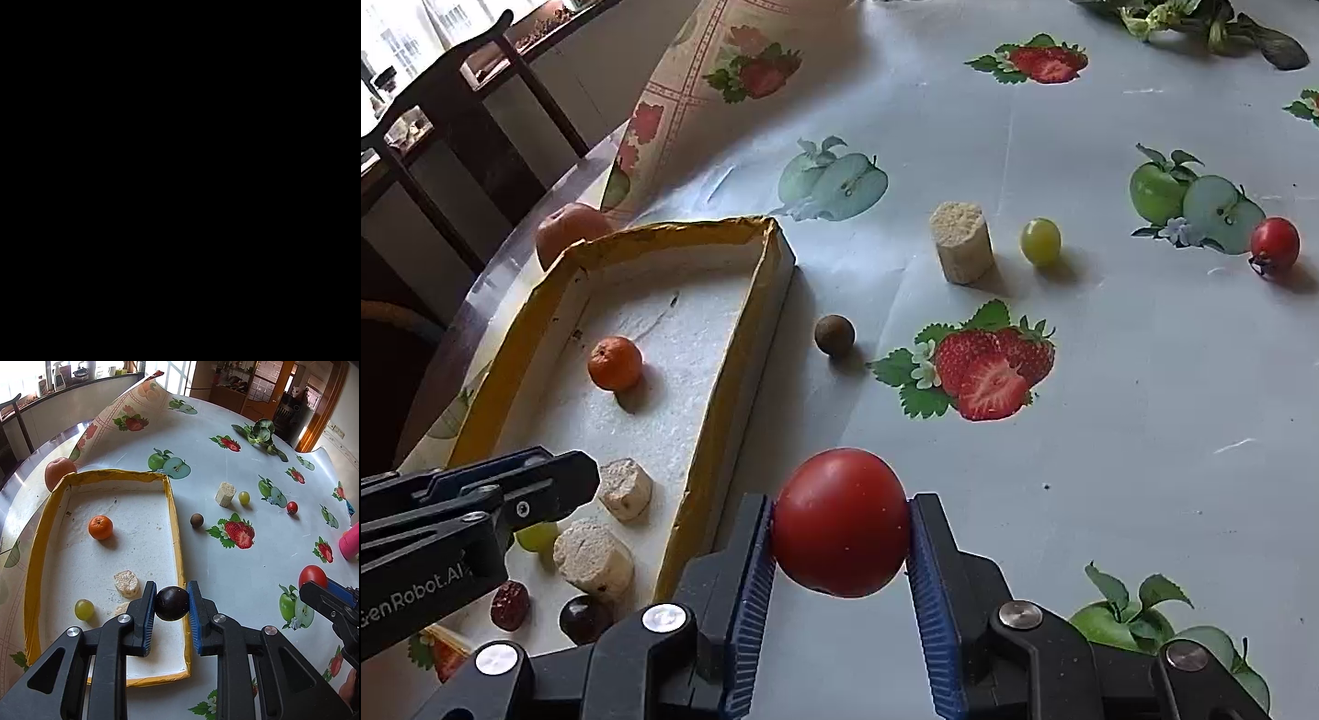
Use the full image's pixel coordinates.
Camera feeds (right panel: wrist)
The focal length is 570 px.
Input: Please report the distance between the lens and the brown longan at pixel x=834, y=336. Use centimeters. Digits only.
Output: 29.6
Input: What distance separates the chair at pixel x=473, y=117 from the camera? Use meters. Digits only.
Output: 0.963
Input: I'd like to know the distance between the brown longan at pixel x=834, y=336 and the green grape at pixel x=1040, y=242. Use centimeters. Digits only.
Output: 12.4
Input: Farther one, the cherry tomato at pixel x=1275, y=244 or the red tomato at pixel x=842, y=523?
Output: cherry tomato
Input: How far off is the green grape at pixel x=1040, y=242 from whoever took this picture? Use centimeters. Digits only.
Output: 29.0
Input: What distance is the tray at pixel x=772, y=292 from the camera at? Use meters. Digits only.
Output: 0.326
